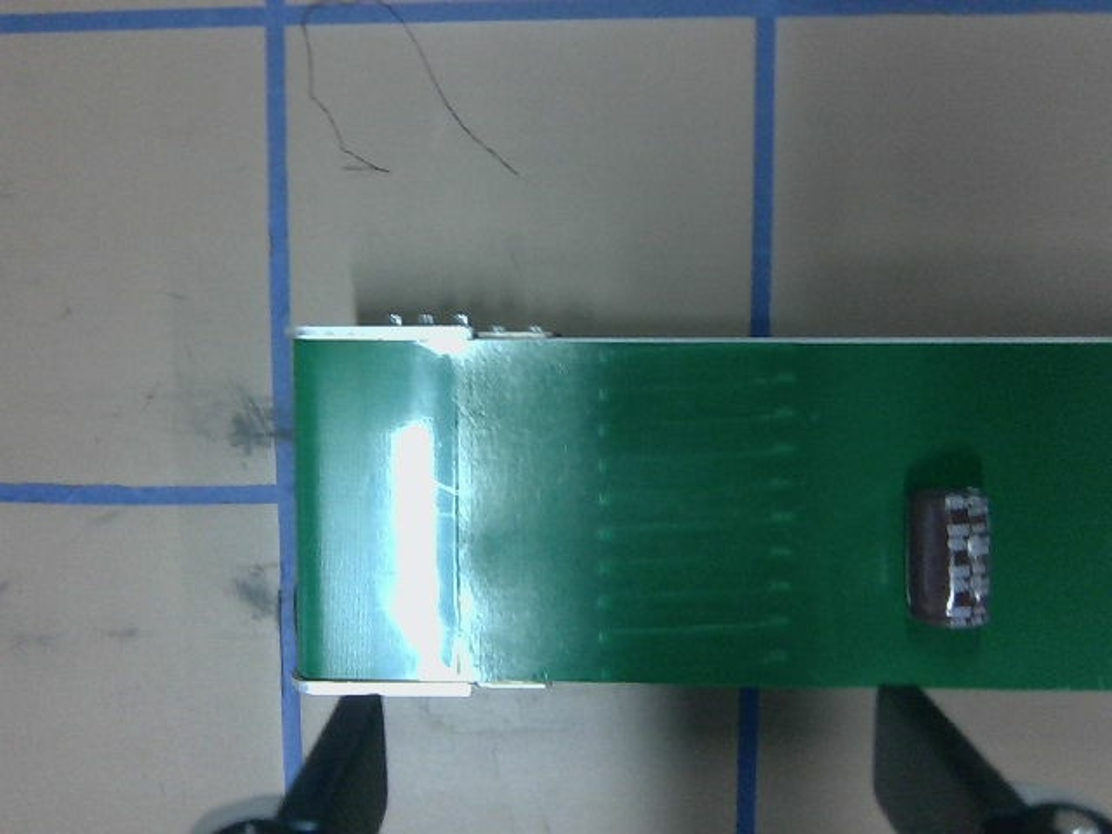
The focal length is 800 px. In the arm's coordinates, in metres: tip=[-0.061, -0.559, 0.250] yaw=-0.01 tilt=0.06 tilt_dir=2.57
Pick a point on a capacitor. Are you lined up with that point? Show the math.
Capacitor: pixel (947, 520)
Going straight down, the gripper lands at: (611, 520)
Offset right in the picture ≈ 0.137 m
Offset up in the picture ≈ 0.002 m
Picture right, in the arm's axes = (cos(yaw), sin(yaw)) = (cos(-0.01), sin(-0.01)) = (1.000, -0.010)
Picture up, in the arm's axes = (-sin(yaw), cos(yaw)) = (0.010, 1.000)
Move = offset right · picture right + offset up · picture up = 0.137 · (1.000, -0.010) + 0.002 · (0.010, 1.000) = (0.137, 0.001) m
New position = tip + move = (-0.061, -0.559) + (0.137, 0.001) = (0.076, -0.558) m
Length of the move = √(0.137² + 0.001²) = 0.137 m
Lined up (within 0.02 m)? 0.137 ≥ 0.02, so no
